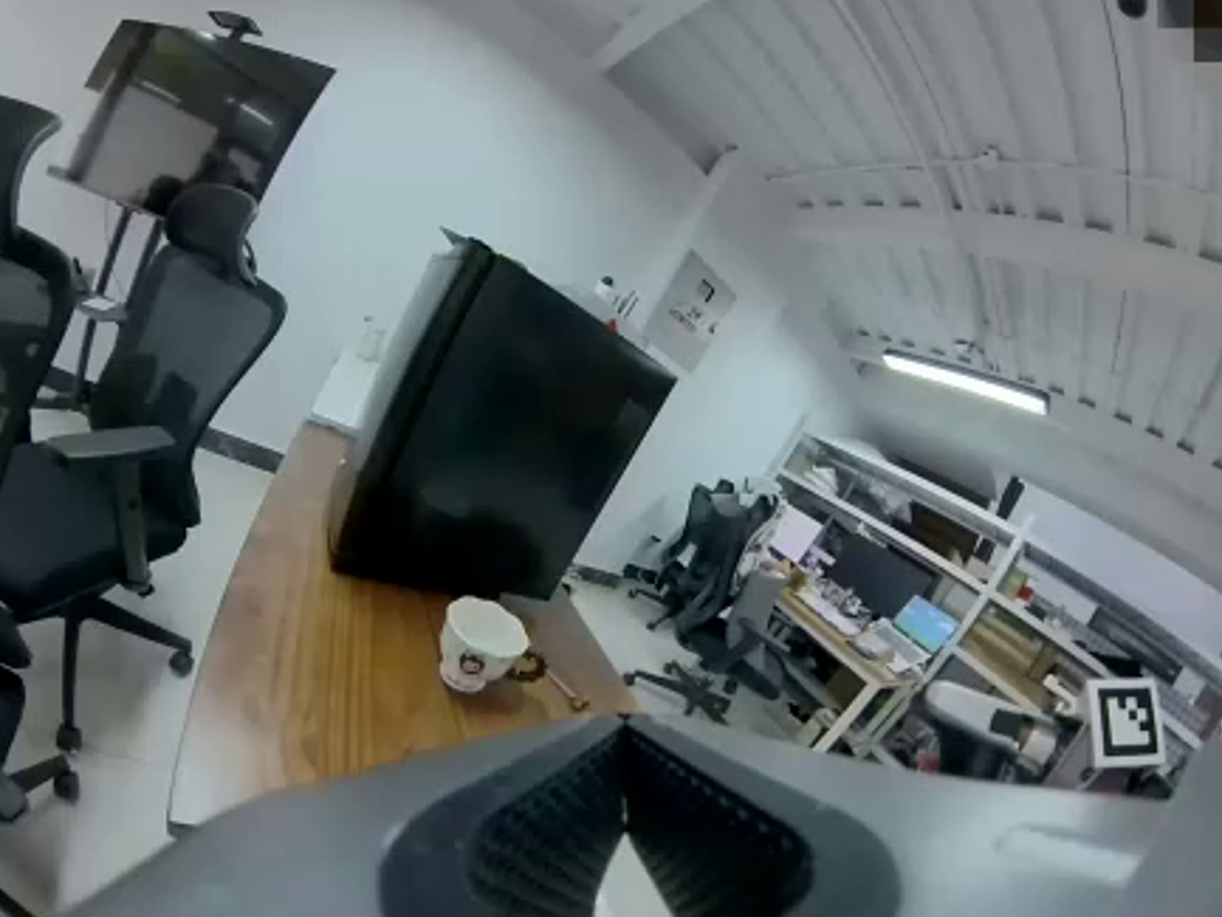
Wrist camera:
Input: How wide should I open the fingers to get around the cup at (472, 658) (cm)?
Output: About 10.6 cm.
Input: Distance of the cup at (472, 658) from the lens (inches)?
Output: About 18.0 in.
